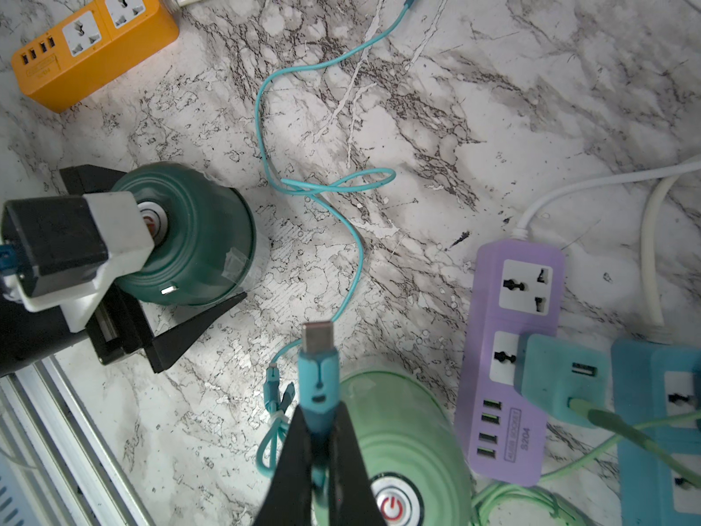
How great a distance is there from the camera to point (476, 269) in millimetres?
264

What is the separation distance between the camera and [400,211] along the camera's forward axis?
27.0 centimetres

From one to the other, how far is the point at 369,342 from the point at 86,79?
367 mm

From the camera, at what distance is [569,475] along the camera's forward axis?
9.97 inches

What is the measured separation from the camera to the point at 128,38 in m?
0.257

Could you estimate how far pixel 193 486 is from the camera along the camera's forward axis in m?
0.250

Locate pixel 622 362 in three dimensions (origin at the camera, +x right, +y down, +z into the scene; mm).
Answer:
(202, 69, 246)

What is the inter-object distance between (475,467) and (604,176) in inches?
9.69

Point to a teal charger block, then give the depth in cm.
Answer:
(557,378), 18.4 cm

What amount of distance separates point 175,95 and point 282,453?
1.098ft

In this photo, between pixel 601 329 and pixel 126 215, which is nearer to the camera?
pixel 126 215

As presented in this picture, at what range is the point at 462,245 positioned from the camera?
0.268 m

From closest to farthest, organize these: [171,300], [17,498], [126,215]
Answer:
[126,215] < [171,300] < [17,498]

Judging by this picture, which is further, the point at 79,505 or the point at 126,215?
the point at 79,505

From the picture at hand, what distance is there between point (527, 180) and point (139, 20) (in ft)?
1.257

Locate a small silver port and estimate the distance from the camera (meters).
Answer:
(169, 290), 0.149 meters

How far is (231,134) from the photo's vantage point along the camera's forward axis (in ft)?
0.908

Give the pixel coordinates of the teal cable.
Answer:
(259, 123)

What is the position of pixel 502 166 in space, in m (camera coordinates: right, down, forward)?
(0.133, -0.080, 0.274)

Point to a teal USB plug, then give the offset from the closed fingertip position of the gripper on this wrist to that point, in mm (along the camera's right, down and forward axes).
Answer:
(318,378), offset (1, -20, -18)

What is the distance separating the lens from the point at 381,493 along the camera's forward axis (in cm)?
14.1
